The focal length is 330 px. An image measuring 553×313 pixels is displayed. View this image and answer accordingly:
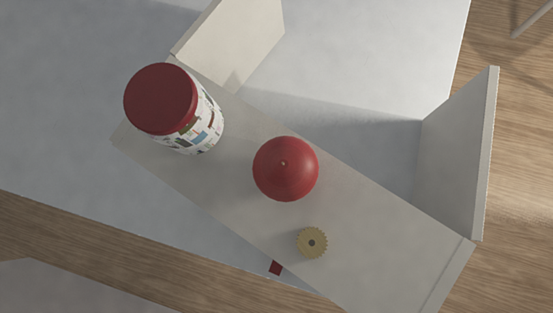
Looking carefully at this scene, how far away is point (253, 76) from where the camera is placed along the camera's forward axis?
0.77 m

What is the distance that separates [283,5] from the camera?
0.79m

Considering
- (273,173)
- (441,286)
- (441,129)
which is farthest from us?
(441,129)

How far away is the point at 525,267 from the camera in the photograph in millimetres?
1207

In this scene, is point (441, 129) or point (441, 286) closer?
point (441, 286)

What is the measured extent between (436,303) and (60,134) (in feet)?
2.77

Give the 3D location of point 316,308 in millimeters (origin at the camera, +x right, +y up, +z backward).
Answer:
(152, -576, -1250)

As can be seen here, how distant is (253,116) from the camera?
47.1 centimetres

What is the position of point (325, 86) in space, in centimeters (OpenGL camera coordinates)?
(11.0, 15.9, -75.0)

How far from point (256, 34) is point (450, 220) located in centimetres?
48.6

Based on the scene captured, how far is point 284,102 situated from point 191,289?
922mm

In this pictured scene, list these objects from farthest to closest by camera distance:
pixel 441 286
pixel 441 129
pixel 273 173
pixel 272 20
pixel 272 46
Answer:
pixel 272 46
pixel 272 20
pixel 441 129
pixel 441 286
pixel 273 173

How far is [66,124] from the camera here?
0.79 m

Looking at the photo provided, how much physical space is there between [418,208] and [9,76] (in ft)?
3.32

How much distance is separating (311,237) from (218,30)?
36.4 cm

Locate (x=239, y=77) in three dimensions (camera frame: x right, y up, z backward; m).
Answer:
(-0.082, 0.174, -0.731)

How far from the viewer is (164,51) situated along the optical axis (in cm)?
80.3

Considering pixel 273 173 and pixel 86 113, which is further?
pixel 86 113

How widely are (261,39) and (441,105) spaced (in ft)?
1.25

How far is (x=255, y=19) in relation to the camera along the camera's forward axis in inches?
24.65

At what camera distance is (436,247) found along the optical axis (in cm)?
41.8

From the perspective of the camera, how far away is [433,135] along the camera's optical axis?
2.055ft
